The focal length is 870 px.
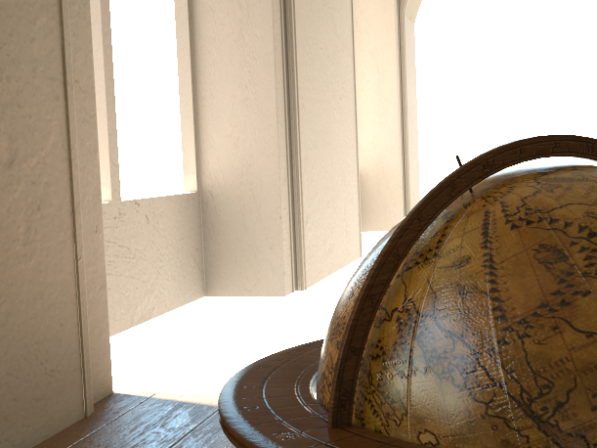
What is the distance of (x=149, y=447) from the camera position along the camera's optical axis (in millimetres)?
4379

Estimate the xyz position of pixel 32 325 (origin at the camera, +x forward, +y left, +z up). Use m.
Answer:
(4.48, 1.39, -0.53)

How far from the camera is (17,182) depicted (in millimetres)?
4371

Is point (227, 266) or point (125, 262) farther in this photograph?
point (227, 266)

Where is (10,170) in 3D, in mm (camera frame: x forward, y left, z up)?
(4317, 1449, 268)

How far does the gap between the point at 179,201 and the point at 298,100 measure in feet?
5.85

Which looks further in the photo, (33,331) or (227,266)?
(227,266)

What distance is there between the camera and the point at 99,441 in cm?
450

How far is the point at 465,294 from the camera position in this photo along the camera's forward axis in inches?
52.8

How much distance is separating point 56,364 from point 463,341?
3.77 meters

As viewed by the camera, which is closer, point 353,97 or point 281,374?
point 281,374

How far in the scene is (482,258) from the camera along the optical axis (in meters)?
1.37

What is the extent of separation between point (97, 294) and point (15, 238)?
3.47ft

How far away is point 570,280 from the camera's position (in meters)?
1.29

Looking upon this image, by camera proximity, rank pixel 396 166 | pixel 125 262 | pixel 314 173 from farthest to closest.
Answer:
pixel 396 166 > pixel 314 173 > pixel 125 262

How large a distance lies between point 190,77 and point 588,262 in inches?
322

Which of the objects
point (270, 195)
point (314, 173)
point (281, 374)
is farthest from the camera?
point (314, 173)

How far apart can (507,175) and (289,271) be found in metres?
7.84

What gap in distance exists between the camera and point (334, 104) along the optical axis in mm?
11143

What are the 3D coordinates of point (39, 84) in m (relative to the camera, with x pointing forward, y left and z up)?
(4.59, 1.38, 0.74)

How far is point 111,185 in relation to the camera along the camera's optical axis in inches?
292

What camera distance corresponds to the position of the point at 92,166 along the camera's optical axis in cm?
529

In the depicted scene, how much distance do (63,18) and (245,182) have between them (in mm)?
4485
